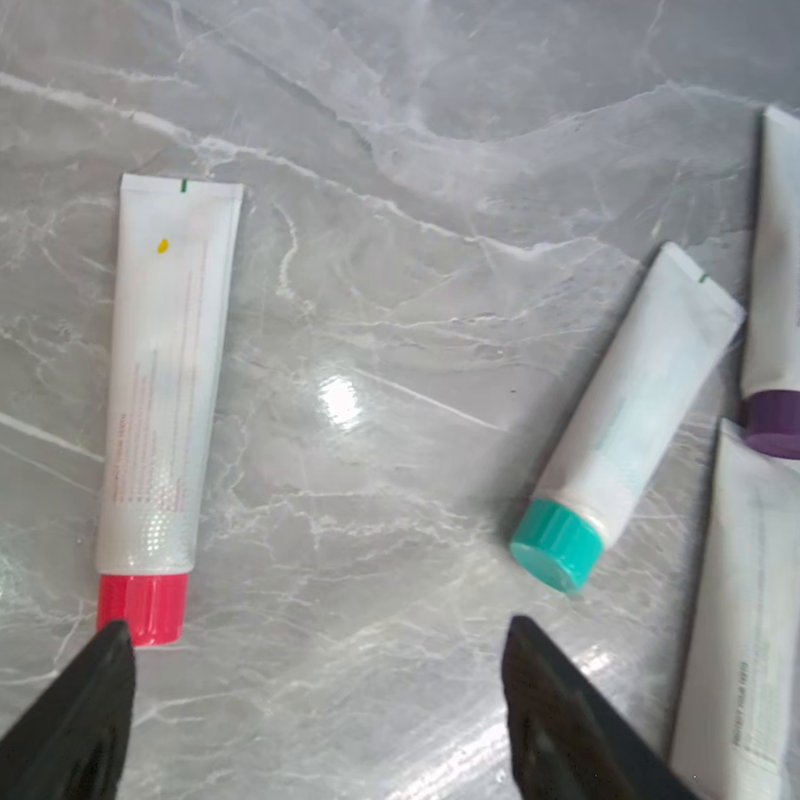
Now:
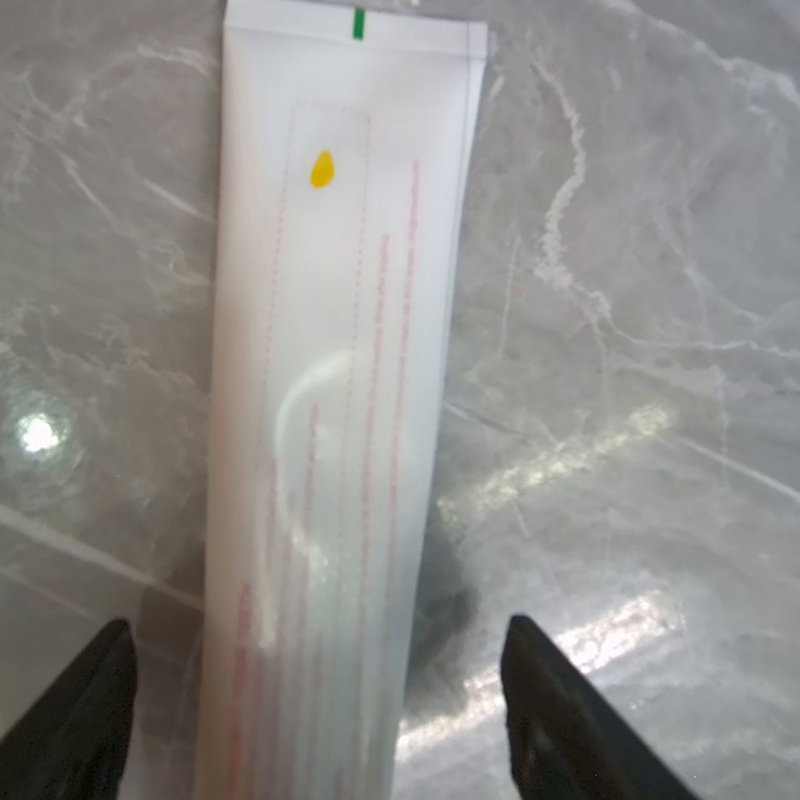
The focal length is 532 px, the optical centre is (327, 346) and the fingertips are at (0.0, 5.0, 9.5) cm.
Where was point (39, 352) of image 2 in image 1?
[25, 338]
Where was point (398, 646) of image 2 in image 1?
[200, 466]
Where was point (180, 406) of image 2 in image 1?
[98, 361]
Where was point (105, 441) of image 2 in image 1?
[58, 380]
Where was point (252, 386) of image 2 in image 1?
[128, 344]
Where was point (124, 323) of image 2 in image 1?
[70, 322]
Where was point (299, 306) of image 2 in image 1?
[154, 307]
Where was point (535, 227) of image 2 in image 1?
[274, 272]
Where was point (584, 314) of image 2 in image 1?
[301, 311]
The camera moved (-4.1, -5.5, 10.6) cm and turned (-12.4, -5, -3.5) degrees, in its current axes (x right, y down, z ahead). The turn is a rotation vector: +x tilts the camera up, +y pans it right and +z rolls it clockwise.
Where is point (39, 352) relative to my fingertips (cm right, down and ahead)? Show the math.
Match in image 1: (25, 338)
Lens distortion: small
Corrected for the turn = (25, 338) rotated by (12.4, 5, 3.5) degrees = (80, 207)
Parallax in y = 207 - 352 = -145 px
Pixels from centre = 207 - 346 = -139 px
Depth = (focal length * move down - pixels from centre * move ahead) / parallax = (532 * (-5.5) - (-139) * 10.6) / (-145) = (-2926 - (-1473.4)) / (-145) = -1452.6 / (-145) = 10.0 cm
Right of the camera = (x - centre x) * depth / focal length = (39 - 327) * 10.0 / 532 = -5.4 cm
Down from the camera = (y - centre y) * depth / focal length = (352 - 346) * 10.0 / 532 = 0.1 cm
From the fingertips = (right, down, depth) - fingertips = (-5.4, 0.1, 10.0) - (0.0, 5.0, 9.5) = (-5.4, -4.9, 0.5) cm
Between the fingers? no
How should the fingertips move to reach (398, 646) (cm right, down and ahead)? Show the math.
Match in image 1: (200, 466)
Lens distortion: small
Corrected for the turn = (200, 466) rotated by (12.4, 5, 3.5) degrees = (247, 342)
Parallax in y = 342 - 646 = -304 px
Pixels from centre = 342 - 346 = -4 px
Depth = (focal length * move down - pixels from centre * move ahead) / parallax = (532 * (-5.5) - (-4) * 10.6) / (-304) = (-2926 - (-42.4)) / (-304) = -2883.6 / (-304) = 9.5 cm
Right of the camera: about 1.3 cm
Down from the camera: about 5.0 cm
From the fingertips = (right, down, depth) - fingertips = (1.3, 5.0, 9.5) - (0.0, 5.0, 9.5) = (1.3, 0.0, 0.0) cm
Between the fingers? yes
